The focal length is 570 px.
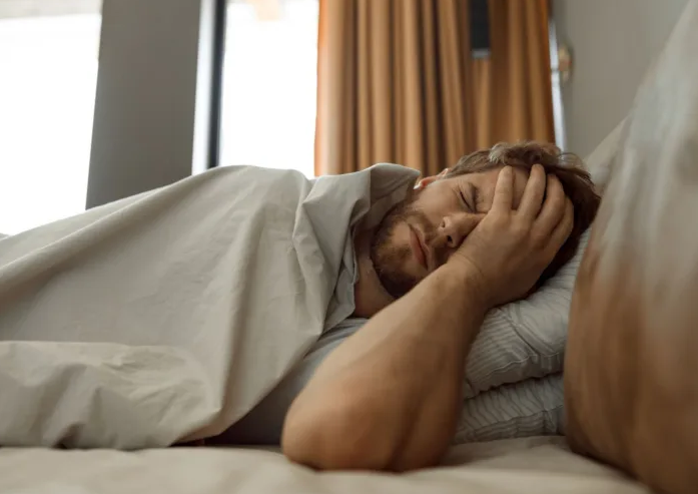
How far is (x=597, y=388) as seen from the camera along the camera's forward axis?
432 mm

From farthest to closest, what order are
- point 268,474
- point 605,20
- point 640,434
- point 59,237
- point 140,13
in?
point 140,13, point 605,20, point 59,237, point 268,474, point 640,434

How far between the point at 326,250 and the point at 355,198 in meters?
0.09

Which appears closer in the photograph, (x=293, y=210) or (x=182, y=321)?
(x=182, y=321)

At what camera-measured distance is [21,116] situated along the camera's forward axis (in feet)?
6.74

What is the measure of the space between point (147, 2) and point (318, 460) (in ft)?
5.69

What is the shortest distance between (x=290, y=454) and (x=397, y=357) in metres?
0.14

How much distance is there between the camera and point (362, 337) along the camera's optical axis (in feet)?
2.05

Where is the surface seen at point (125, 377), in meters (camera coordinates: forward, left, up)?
(0.65, 0.25, -0.15)

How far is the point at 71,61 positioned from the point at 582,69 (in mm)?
1744

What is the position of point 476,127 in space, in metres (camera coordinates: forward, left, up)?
(1.85, -0.42, 0.39)

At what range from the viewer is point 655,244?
0.35m

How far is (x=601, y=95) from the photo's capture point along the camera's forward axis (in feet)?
4.71

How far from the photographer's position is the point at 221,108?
201 centimetres

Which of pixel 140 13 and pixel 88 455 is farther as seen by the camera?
pixel 140 13

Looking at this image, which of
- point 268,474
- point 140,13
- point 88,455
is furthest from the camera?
point 140,13

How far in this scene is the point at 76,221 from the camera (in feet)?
2.98

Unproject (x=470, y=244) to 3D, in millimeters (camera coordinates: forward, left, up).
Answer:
(798, -169, 3)

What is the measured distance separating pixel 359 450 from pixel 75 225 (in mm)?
635

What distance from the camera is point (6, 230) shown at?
2008 mm

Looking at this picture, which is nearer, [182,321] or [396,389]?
[396,389]

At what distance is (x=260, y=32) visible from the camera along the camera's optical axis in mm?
2117

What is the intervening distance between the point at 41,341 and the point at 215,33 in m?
1.54
